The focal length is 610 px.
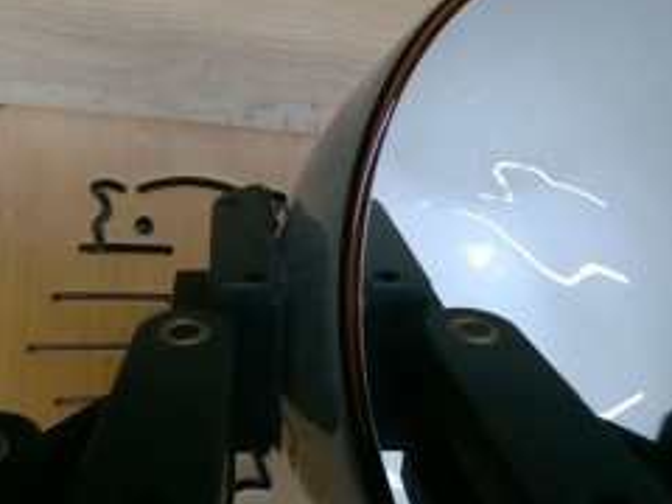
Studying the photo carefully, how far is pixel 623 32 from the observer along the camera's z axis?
0.14m

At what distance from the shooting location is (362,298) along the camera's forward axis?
0.276 feet

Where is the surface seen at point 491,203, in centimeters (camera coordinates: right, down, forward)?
(4.0, -1.3, 16.8)

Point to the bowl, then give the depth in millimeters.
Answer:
[628, 231], 176 millimeters

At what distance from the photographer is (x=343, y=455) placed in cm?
8.0

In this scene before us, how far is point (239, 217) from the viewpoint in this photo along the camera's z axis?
105 mm

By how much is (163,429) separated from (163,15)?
0.597 ft

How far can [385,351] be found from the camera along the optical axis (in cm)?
8.6

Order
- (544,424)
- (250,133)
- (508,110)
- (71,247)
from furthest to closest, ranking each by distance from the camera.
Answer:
(250,133)
(71,247)
(508,110)
(544,424)

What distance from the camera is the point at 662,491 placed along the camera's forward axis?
0.06m

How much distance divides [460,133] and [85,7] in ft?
0.43

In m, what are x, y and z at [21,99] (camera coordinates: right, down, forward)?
(-0.099, -0.048, 0.181)

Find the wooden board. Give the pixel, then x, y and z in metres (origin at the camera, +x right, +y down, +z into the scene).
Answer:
[40, 273], at (-0.088, 0.006, 0.171)

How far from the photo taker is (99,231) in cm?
18.0

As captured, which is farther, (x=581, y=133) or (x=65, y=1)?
(x=65, y=1)

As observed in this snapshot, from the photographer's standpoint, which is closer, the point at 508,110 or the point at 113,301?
the point at 508,110

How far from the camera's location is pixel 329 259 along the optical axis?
8.8cm

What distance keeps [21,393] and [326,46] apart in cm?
16.1

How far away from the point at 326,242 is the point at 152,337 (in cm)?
2.9
